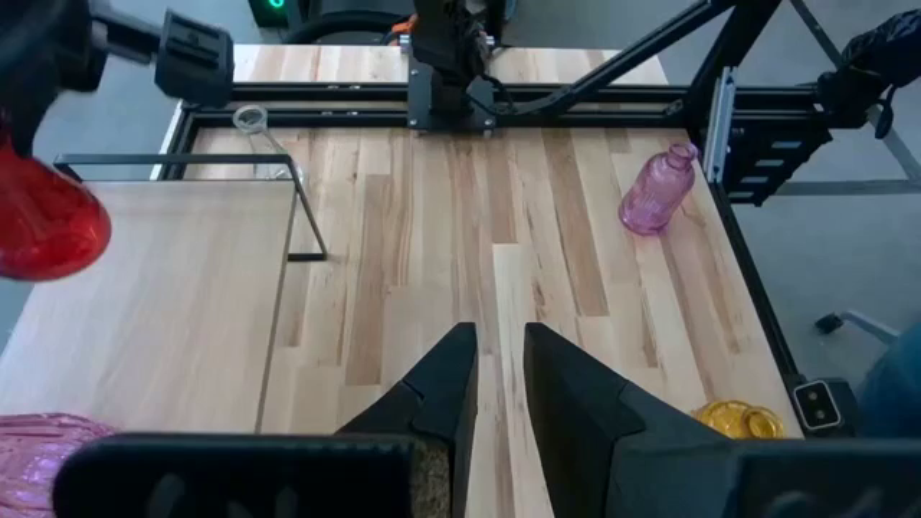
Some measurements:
Quick one: is the pink vase near 664,184 under 0.1 m wide? Write 1 for yes and 0 for no.

1

Estimate the true distance between the pink vase near 664,184 and the red vase near 55,225. Round it.

About 0.55 m.

Looking at this picture, how long is the pink vase near 664,184? Round it.

It's 0.13 m long.

Please report the distance between the lens and the red vase near 55,225. Round it.

Around 0.27 m.

